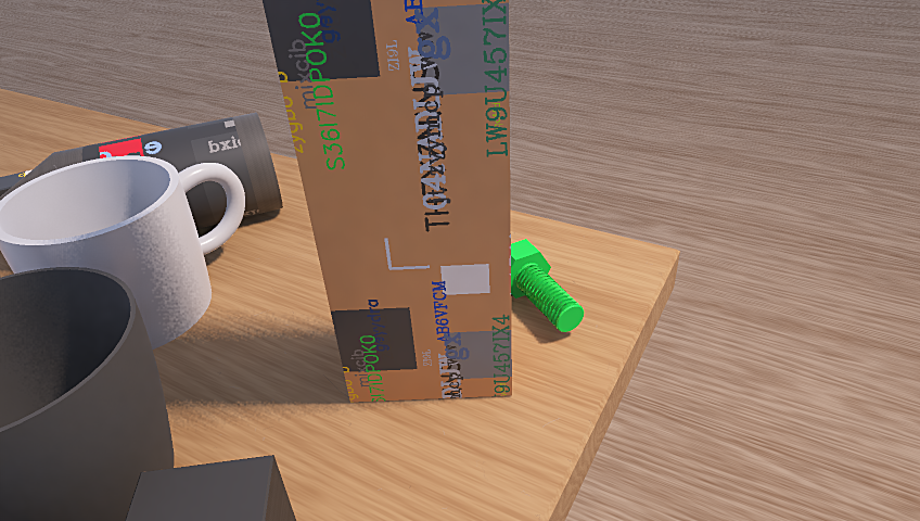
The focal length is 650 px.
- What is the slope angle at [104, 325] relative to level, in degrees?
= 84
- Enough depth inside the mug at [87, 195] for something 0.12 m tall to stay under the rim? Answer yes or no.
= No.
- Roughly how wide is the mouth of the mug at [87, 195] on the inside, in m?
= 0.08
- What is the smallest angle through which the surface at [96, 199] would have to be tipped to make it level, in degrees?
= 89
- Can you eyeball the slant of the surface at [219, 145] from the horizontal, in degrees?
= 37
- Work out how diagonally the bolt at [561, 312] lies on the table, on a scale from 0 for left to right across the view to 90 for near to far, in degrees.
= 64
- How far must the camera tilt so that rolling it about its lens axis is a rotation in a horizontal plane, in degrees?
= 54
